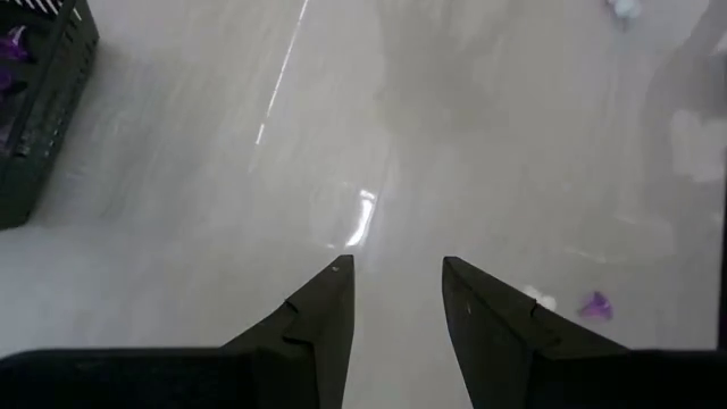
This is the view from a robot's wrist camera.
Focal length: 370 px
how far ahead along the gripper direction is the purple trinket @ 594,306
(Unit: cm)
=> 14.9 cm.
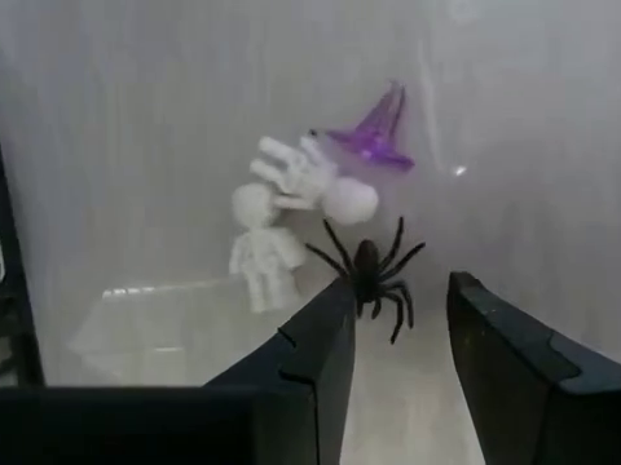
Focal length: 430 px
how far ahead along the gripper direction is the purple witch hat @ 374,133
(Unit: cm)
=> 1.4 cm.
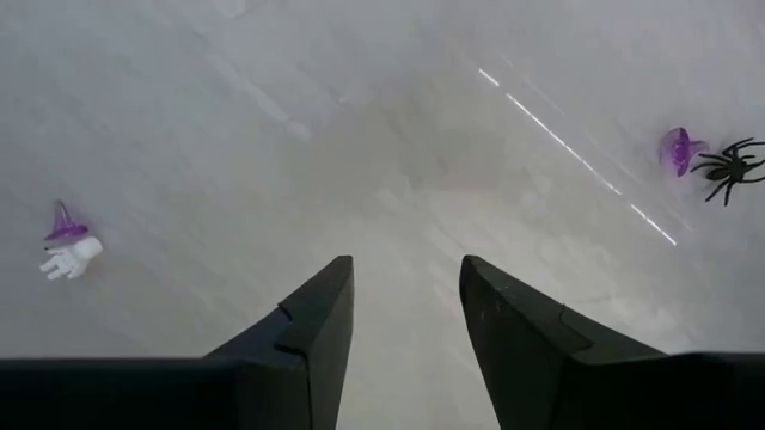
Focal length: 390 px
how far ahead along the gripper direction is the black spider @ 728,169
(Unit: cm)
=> 9.5 cm.
